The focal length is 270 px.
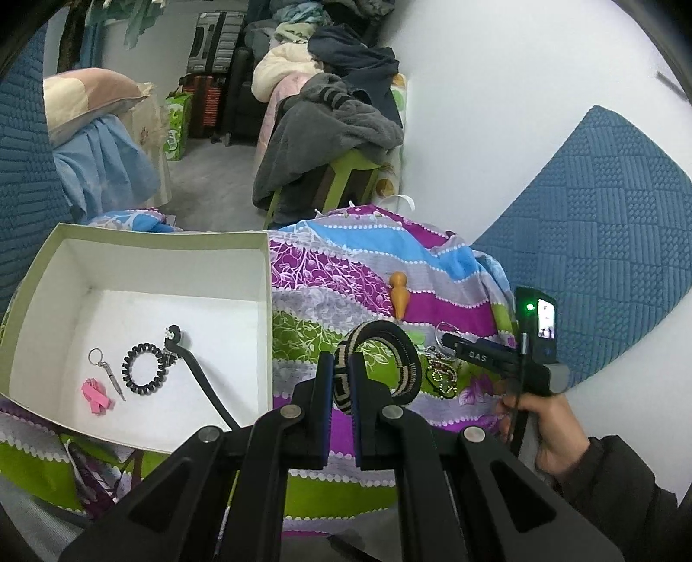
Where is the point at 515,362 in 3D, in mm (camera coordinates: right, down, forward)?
(184, 76, 230)

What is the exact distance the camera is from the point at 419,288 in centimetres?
42.6

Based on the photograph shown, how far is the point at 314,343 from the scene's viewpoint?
293 mm

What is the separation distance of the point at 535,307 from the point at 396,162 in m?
0.786

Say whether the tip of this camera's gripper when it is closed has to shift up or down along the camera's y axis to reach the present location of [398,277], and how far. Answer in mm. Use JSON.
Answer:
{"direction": "up", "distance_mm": 54}

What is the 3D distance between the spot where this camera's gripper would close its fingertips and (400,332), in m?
0.035

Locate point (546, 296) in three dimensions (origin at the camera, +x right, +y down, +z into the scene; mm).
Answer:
(238, 7, 242)

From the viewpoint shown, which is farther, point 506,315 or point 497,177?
point 497,177

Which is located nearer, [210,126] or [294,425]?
[294,425]

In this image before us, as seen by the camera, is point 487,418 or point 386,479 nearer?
point 386,479

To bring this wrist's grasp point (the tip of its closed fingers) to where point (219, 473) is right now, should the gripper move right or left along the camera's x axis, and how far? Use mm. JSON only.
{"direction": "left", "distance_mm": 34}

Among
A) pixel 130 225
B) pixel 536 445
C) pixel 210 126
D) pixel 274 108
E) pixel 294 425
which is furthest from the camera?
pixel 210 126

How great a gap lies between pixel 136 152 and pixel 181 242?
421 mm

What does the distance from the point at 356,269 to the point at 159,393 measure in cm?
29.1

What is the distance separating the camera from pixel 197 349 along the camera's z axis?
24.6cm

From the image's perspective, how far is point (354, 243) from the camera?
0.426 metres

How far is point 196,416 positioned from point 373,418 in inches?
8.23

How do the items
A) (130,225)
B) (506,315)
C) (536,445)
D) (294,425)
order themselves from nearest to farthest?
(294,425) → (536,445) → (130,225) → (506,315)

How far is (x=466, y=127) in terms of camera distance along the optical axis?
580mm

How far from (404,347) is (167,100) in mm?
1442

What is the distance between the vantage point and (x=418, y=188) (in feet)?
2.659

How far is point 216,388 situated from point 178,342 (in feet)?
0.196

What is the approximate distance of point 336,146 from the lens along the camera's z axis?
0.624m

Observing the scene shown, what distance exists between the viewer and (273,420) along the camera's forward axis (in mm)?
73

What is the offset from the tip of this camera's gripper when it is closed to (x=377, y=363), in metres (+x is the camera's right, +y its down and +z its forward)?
(0.045, 0.054, 0.181)

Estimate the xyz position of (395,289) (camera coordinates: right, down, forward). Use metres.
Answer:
(0.079, -0.001, 0.384)

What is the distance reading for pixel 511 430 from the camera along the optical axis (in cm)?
22.9
